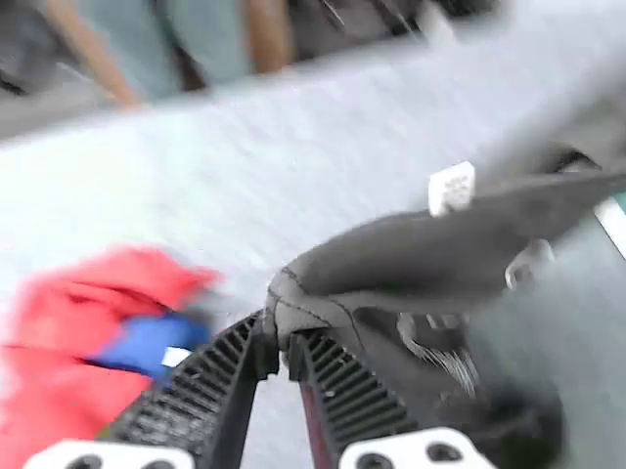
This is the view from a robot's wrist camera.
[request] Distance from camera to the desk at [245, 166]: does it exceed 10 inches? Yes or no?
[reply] Yes
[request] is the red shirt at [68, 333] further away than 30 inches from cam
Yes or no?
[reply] No
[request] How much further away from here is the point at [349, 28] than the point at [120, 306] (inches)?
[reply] 45.4
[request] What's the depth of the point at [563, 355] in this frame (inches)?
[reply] 13.4
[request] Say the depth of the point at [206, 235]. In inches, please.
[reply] 16.8
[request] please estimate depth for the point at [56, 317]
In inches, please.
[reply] 14.5
